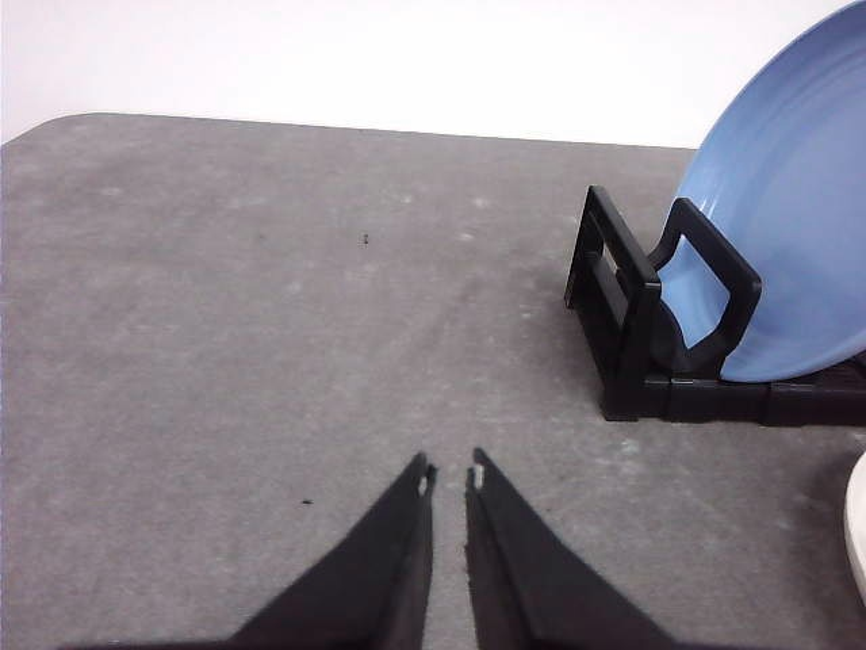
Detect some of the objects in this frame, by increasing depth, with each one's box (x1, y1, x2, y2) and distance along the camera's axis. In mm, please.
black dish rack: [566, 186, 866, 425], 297 mm
blue plate: [659, 1, 866, 382], 357 mm

